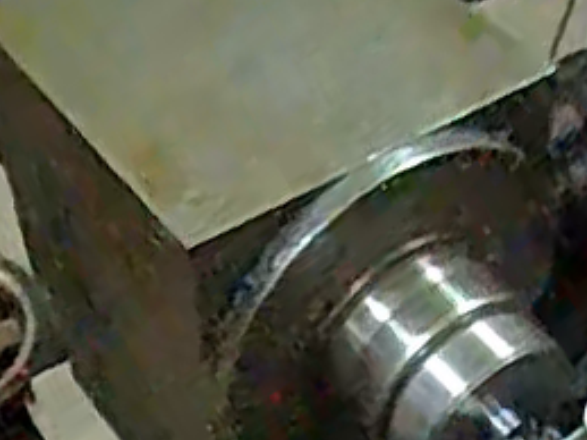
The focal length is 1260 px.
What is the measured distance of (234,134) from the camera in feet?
2.398

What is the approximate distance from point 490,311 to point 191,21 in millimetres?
282

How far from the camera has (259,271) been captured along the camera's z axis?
411mm

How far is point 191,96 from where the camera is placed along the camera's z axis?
68.5 cm

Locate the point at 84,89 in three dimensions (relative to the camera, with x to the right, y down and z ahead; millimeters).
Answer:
(-102, -64, 619)

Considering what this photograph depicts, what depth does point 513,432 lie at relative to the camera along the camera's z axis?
0.427 meters

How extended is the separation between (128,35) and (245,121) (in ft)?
0.412

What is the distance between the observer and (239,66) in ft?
2.307

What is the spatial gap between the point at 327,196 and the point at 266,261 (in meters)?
0.029

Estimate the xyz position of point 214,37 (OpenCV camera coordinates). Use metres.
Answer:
(-0.042, -0.096, 0.667)

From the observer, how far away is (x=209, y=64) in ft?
2.207

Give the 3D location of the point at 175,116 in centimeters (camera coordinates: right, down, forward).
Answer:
(-6.4, -5.6, 68.7)

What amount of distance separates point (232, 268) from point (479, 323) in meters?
0.085

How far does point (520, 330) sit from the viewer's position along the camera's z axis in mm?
423

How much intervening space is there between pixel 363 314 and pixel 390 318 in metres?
0.011

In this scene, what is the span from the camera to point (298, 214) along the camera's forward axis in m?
0.410

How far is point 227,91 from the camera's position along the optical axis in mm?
709
